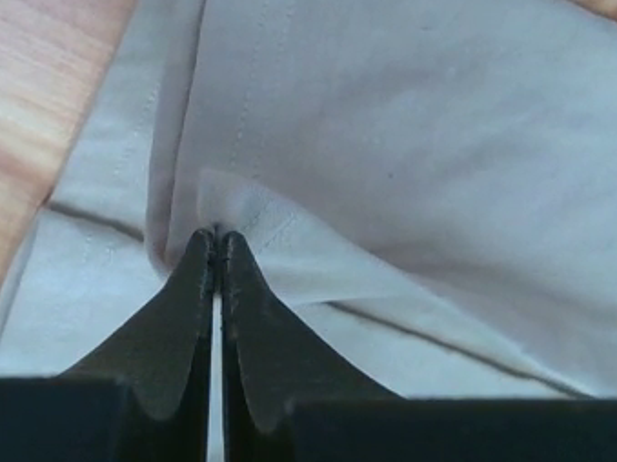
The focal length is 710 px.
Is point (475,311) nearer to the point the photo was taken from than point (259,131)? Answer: No.
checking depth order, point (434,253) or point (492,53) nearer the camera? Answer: point (492,53)
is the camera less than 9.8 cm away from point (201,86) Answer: No.
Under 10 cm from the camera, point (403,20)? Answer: No.
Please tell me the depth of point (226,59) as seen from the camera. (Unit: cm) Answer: 19.9
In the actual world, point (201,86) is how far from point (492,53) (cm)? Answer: 8.6
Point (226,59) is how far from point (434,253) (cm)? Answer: 9.9
